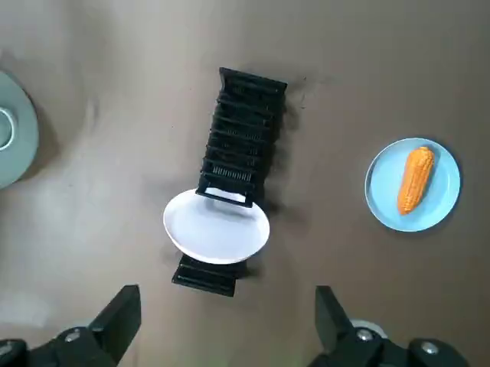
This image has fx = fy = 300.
How far should the jaws open to grab the corn at (413, 178)?
4.3 centimetres

Measure the corn at (413, 178) for me, longest side.
13.2 centimetres

Give me the range from the camera to the corn at (413, 178).
55.1 centimetres

